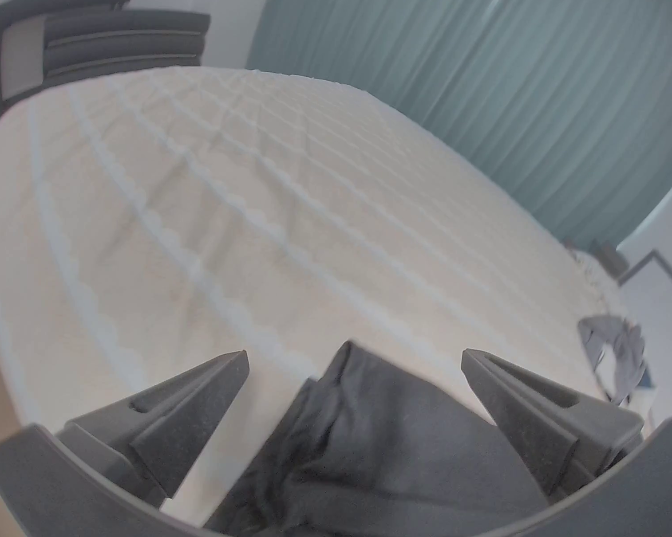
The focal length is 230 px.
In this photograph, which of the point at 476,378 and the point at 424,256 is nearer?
the point at 476,378

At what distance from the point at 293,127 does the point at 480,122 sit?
133.2 centimetres

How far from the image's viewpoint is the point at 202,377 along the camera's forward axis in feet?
0.243

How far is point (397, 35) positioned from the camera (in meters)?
0.966

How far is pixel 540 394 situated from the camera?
1.93 inches

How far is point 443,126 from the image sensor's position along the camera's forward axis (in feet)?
3.891

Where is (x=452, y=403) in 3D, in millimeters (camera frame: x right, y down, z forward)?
(90, 110, 158)

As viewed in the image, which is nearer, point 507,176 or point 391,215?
point 391,215

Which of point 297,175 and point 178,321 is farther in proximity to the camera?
point 297,175

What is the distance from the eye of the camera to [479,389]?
7.5 centimetres

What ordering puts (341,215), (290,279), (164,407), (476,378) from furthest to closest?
(341,215)
(290,279)
(476,378)
(164,407)

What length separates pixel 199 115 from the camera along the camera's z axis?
27.1 cm

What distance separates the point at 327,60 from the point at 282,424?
6.308ft

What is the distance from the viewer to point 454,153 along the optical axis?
0.948 meters

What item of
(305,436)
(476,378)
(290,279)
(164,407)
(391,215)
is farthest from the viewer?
(391,215)

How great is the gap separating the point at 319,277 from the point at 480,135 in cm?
150.5

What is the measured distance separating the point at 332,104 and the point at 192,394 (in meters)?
0.722

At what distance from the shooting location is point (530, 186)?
1.105 m

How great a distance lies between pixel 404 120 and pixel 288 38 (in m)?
1.327

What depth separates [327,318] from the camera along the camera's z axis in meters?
0.182

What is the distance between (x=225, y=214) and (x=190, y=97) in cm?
29.1

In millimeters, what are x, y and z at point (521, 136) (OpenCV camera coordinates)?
(1104, -765, 978)

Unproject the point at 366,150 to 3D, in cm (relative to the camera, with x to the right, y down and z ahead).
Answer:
(6.1, -24.1, 43.1)
